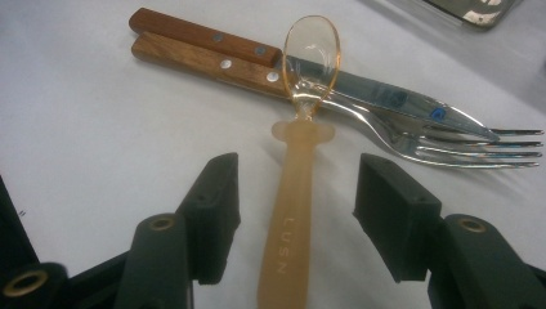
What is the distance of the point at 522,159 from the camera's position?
0.416 ft

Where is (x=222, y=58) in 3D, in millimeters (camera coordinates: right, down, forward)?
(-27, -51, 150)

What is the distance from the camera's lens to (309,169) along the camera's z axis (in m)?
0.12

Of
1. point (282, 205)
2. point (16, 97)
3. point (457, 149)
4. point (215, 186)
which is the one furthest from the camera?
point (16, 97)

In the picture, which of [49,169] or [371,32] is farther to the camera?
[371,32]

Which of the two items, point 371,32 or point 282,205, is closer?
point 282,205

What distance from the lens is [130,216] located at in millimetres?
128

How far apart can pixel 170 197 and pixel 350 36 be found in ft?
0.44

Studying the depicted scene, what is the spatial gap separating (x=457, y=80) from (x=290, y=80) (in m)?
0.09

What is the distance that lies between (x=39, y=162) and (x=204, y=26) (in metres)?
0.11

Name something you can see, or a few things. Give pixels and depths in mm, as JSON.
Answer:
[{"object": "translucent amber spoon", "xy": [296, 193], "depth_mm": 108}]

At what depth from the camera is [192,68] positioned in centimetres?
15.2

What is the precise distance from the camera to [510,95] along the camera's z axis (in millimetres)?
141

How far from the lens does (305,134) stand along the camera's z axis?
12.0 centimetres

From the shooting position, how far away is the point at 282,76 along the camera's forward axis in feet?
0.45

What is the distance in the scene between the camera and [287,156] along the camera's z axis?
0.385 ft

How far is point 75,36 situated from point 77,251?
0.14m

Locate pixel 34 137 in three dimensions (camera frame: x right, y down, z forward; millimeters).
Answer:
(-129, -9, 150)
